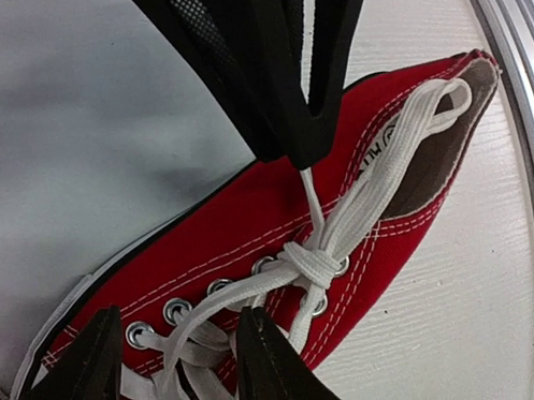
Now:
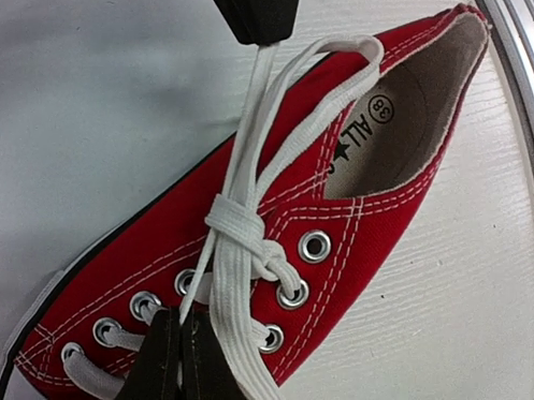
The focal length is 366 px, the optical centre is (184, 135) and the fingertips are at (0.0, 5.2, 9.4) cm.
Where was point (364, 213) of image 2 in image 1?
[380, 236]
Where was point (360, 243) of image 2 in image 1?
[375, 262]
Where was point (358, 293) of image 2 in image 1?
[369, 307]
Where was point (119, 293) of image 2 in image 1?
[153, 299]
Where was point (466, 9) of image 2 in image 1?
[480, 54]
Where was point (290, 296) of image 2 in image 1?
[314, 305]
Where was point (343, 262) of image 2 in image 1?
[359, 277]
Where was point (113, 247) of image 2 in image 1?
[146, 256]
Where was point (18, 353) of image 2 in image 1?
[46, 352]
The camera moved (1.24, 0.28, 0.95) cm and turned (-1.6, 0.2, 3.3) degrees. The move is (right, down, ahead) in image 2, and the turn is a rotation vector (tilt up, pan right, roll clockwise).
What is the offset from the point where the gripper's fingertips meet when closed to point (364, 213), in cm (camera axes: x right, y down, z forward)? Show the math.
In image 1: (380, 236)
Lens distortion: too large to triangulate
Depth ≈ 9.7 cm
Right of the camera ≈ 5.3 cm
Down from the camera ≈ 2.3 cm
Offset = (right, down, depth) - fingertips = (5.3, 2.3, 9.7) - (0.0, 5.2, 9.4) = (5.3, -2.9, 0.3) cm
Between the fingers? no
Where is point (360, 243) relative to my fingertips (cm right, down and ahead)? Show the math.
In image 1: (375, 262)
Lens distortion: too large to triangulate
Depth ≈ 9.6 cm
Right of the camera ≈ 5.2 cm
Down from the camera ≈ 3.2 cm
Offset = (right, down, depth) - fingertips = (5.2, 3.2, 9.6) - (0.0, 5.2, 9.4) = (5.2, -2.0, 0.2) cm
Between the fingers? no
